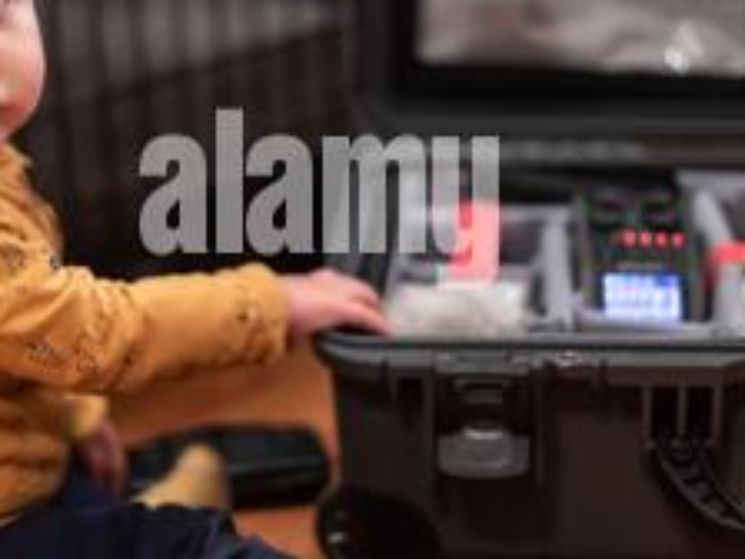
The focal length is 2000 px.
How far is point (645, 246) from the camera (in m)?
1.31
